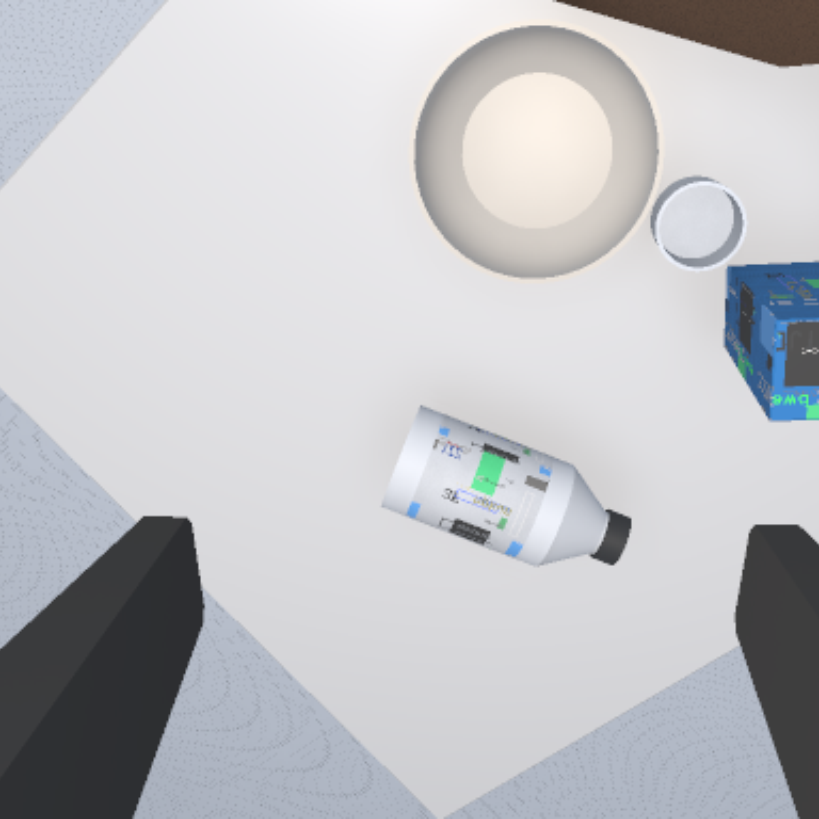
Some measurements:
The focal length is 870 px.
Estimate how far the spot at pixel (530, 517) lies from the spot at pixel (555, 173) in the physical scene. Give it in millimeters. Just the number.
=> 185
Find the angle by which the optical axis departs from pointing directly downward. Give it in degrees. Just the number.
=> 23
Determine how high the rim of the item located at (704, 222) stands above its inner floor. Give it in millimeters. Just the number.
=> 25
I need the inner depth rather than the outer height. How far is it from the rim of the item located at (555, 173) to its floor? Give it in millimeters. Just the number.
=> 36
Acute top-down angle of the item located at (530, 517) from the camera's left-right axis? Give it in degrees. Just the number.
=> 19
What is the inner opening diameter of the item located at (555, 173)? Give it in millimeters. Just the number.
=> 120
